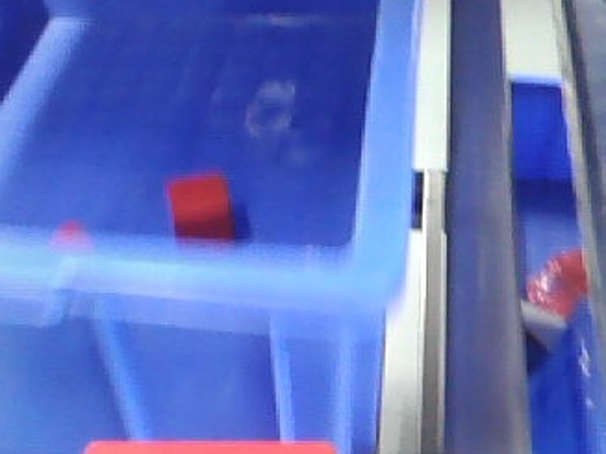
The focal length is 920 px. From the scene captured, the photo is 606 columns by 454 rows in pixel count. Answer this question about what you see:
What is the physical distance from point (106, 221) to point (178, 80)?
15.9cm

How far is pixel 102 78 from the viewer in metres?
0.705

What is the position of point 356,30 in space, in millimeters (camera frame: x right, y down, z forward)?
(41, -152, 730)

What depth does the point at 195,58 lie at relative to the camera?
0.717 metres

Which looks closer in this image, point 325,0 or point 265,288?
point 265,288

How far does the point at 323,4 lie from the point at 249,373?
461 millimetres

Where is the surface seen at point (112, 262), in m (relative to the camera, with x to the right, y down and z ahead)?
(-0.068, 0.012, 0.322)

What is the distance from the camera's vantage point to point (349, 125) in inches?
25.28

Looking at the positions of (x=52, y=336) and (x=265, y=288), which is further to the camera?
(x=52, y=336)

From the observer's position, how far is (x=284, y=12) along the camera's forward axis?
29.85 inches

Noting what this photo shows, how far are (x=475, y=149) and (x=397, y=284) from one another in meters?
0.320

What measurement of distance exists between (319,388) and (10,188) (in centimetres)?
34.4

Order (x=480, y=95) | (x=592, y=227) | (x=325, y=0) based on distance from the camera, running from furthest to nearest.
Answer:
(x=325, y=0) → (x=480, y=95) → (x=592, y=227)

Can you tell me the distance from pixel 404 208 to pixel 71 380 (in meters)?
0.164

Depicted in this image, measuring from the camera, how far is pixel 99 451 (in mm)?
112

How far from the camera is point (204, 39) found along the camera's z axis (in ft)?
2.419

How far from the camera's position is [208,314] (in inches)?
12.87

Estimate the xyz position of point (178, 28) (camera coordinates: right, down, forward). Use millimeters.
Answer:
(-102, -163, 755)

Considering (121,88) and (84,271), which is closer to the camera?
(84,271)

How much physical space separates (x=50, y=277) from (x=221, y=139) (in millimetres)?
329

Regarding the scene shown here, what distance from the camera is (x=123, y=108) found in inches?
26.55

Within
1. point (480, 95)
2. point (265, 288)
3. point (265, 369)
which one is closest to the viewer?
point (265, 288)

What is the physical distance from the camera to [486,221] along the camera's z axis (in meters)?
0.559
